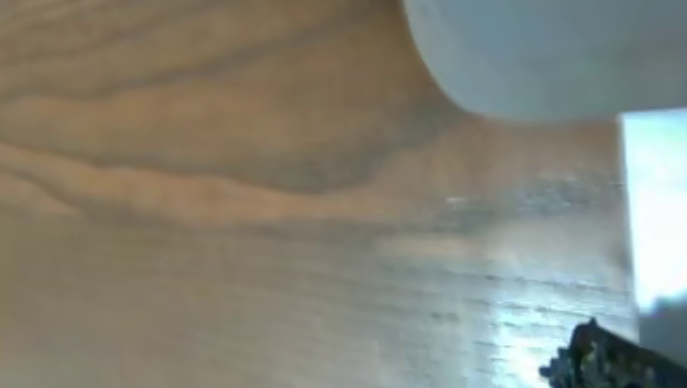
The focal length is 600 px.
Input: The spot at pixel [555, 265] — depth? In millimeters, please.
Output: Looks like 122 millimeters.
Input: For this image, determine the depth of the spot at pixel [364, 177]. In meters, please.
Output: The spot at pixel [364, 177] sits about 0.143 meters away.
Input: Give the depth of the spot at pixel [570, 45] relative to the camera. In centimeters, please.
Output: The camera is 5.8 centimeters from the spot at pixel [570, 45].
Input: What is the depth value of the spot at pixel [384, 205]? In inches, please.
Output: Estimated at 5.6 inches.
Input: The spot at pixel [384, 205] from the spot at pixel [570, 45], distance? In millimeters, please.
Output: The distance is about 86 millimeters.
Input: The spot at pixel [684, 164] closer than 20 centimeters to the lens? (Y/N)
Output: Y
